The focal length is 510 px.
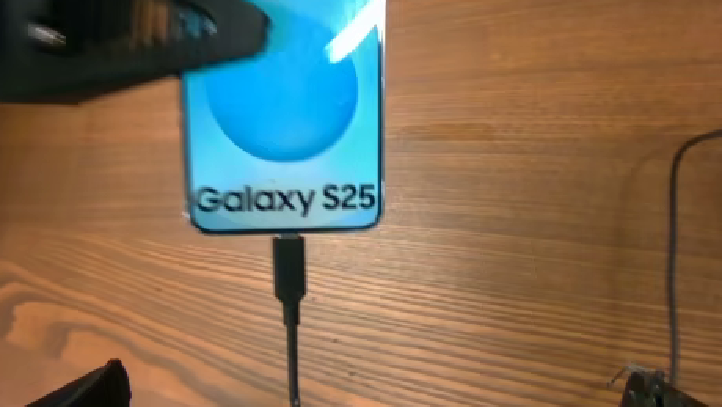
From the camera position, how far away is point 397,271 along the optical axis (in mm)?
417

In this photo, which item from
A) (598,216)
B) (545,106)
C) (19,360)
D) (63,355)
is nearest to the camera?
(598,216)

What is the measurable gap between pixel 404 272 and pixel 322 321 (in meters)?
0.086

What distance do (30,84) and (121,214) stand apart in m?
0.508

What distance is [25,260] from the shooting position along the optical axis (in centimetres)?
68.5

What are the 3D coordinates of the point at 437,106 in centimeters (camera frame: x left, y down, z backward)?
(-6.6, -8.4, -44.0)

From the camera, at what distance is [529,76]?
40.6 centimetres

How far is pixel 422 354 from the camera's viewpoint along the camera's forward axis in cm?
38.8

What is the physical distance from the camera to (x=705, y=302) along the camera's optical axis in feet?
1.013

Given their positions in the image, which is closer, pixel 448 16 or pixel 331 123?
pixel 331 123

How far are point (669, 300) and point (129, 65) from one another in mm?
331

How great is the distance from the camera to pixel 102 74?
0.502 ft

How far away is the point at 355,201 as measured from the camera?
0.589ft

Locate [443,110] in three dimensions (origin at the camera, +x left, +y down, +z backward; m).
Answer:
(-0.071, -0.080, -0.437)

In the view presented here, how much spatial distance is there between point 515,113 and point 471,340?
180mm

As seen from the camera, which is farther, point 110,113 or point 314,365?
point 110,113

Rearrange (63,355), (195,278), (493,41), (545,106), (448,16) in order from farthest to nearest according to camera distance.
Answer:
1. (63,355)
2. (195,278)
3. (448,16)
4. (493,41)
5. (545,106)

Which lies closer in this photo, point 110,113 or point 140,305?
point 140,305

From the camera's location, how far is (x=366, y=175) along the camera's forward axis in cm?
17.8

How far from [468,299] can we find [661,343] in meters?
0.129

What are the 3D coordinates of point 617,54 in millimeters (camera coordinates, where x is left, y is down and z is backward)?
(-193, -112, -376)

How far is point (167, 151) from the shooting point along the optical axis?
0.602 m
